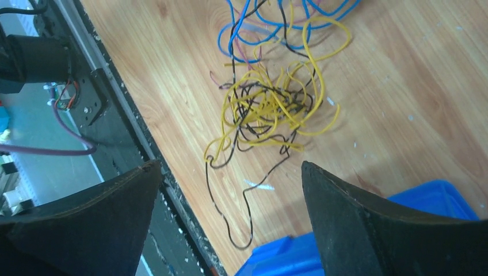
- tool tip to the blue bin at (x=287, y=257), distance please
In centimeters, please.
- 8.2 centimeters
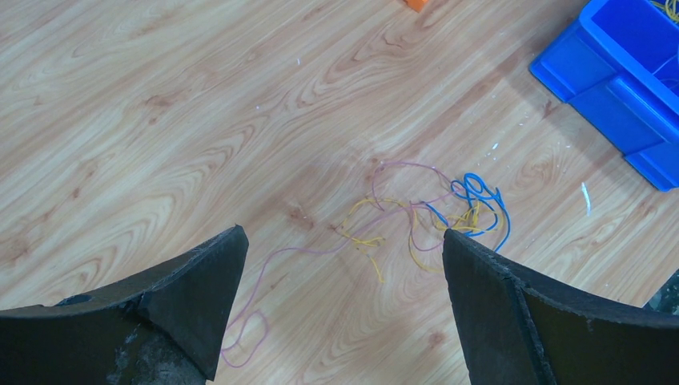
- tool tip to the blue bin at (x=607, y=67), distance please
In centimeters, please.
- 30.5 centimeters
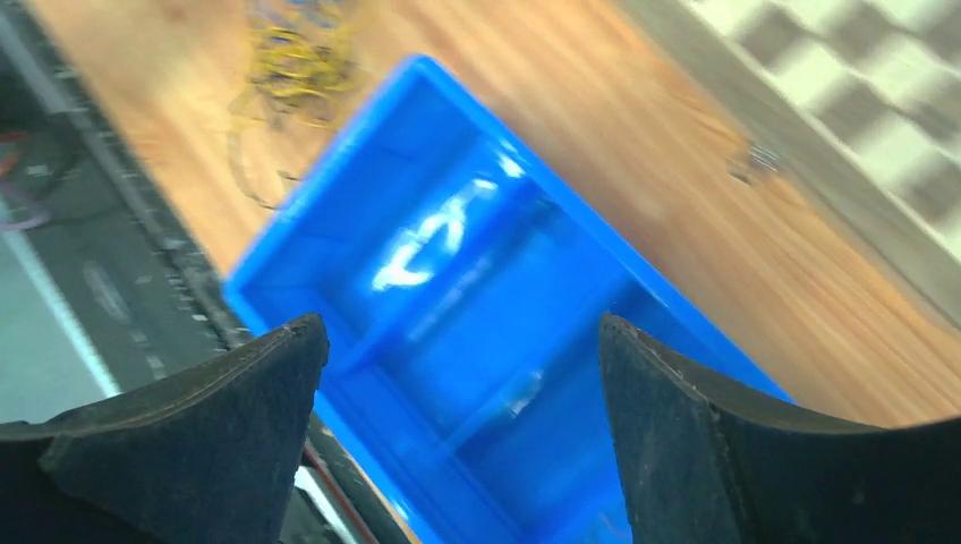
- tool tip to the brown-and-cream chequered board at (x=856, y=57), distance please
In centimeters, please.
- 28.1 centimeters
